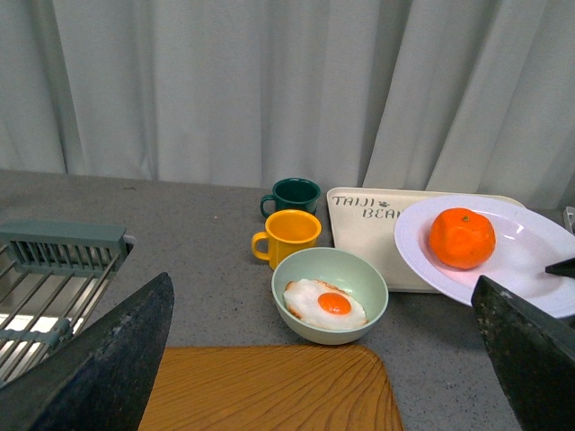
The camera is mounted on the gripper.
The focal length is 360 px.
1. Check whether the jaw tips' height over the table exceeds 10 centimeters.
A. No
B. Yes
B
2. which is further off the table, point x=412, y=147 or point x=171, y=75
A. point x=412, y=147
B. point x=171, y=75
B
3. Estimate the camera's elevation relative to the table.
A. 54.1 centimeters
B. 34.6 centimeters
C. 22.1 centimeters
B
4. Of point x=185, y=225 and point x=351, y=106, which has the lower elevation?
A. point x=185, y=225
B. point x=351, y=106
A
